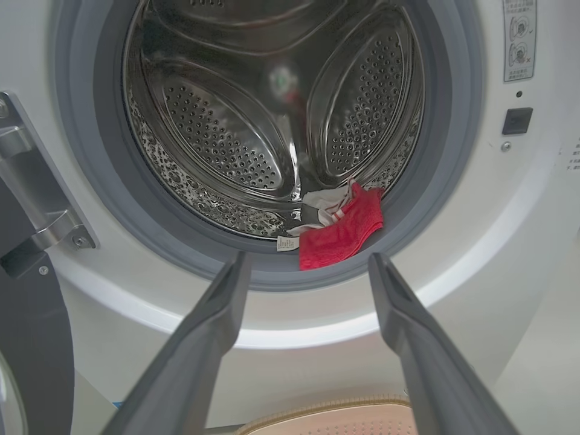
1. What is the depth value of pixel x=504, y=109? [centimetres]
21.7 cm
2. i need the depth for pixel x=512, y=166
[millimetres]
237 mm
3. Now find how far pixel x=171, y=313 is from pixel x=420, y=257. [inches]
11.0 in
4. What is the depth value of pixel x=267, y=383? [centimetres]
37.3 cm
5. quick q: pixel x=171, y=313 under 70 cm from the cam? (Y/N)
Y
